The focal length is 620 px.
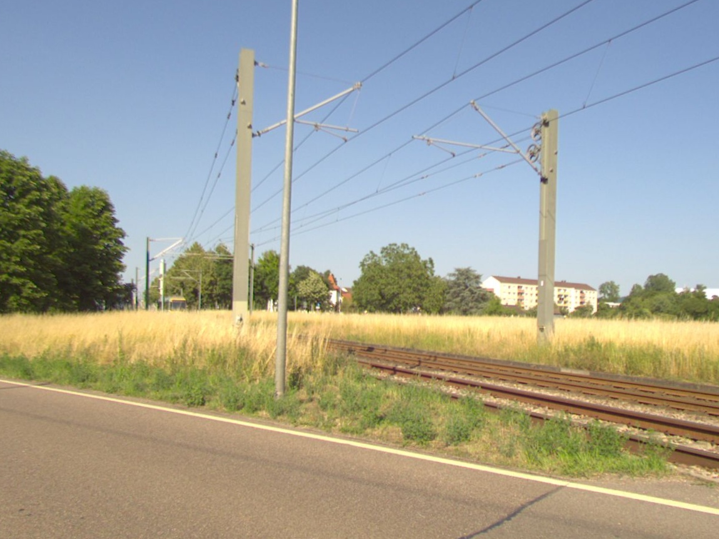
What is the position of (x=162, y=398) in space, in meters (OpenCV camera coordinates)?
(-3.12, 2.00, 9.93)

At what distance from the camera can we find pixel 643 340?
45.8 ft

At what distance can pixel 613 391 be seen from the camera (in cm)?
1118

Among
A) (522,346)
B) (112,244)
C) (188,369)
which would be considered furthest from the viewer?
(112,244)

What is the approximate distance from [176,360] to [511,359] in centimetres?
966

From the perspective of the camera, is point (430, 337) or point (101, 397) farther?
point (430, 337)

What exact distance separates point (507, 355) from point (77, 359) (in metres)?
11.6

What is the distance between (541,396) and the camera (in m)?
10.2

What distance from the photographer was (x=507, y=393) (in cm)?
1114

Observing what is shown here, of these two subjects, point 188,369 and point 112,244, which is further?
point 112,244

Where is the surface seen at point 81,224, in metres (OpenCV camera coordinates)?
(-20.53, -3.18, 46.99)

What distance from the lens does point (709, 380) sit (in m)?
12.2

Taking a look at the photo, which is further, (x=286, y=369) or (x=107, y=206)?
(x=107, y=206)

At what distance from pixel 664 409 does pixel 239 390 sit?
6.36 meters

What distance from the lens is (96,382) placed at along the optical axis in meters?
11.8

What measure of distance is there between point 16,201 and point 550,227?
3468cm

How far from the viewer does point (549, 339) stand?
17.2 metres

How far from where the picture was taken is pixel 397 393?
29.0 feet

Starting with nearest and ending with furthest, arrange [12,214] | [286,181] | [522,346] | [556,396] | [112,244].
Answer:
[286,181] < [556,396] < [522,346] < [12,214] < [112,244]

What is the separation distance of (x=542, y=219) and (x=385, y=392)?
1143 cm

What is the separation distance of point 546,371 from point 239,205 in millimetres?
8289

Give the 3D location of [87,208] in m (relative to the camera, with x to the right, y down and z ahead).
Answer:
(-19.49, -4.21, 45.73)

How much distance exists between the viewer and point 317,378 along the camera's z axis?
9.74 m
